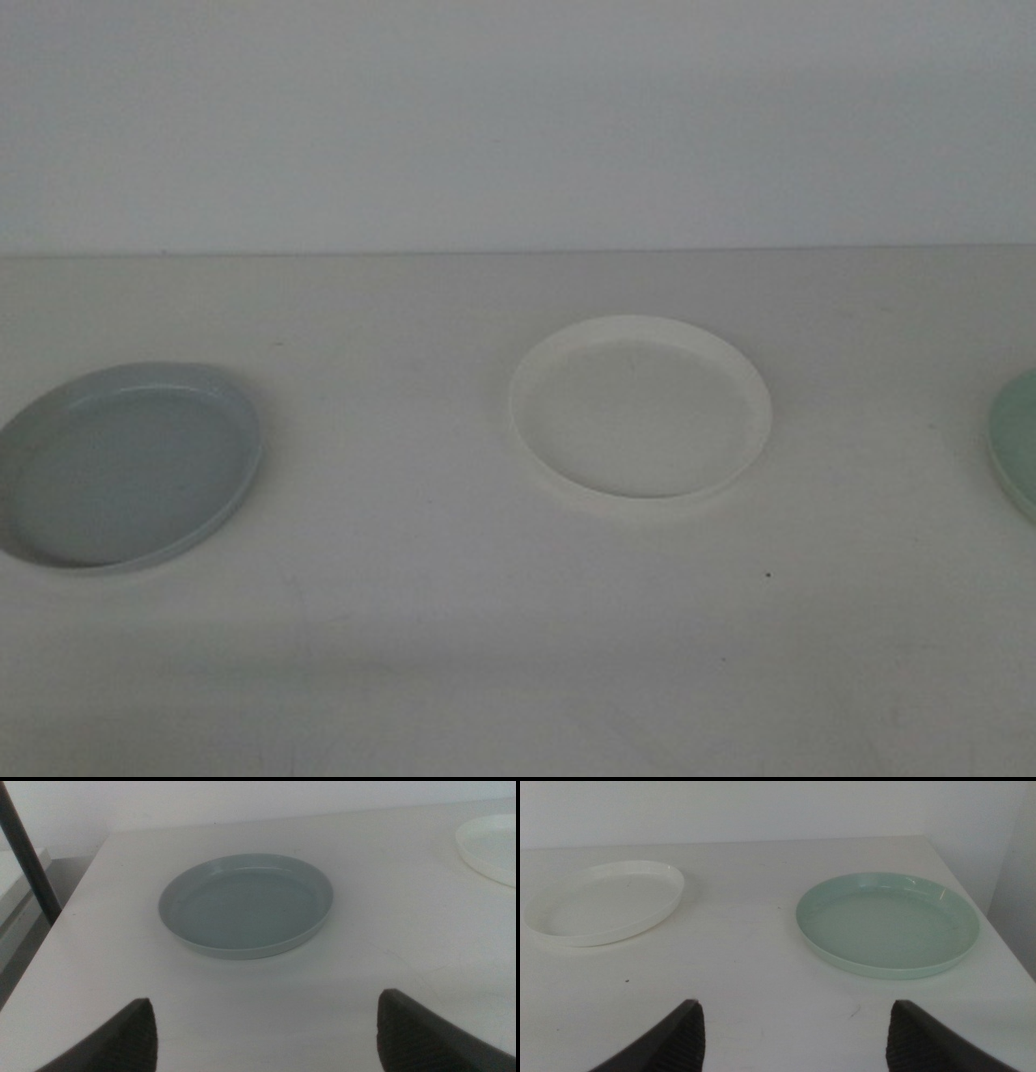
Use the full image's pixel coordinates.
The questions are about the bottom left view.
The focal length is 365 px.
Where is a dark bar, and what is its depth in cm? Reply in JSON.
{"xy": [29, 858], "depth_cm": 38.0}
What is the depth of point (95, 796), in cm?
57.1
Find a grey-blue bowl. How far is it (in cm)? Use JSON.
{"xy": [245, 903], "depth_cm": 40.9}
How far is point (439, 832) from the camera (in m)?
0.53
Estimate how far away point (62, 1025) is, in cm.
28.7
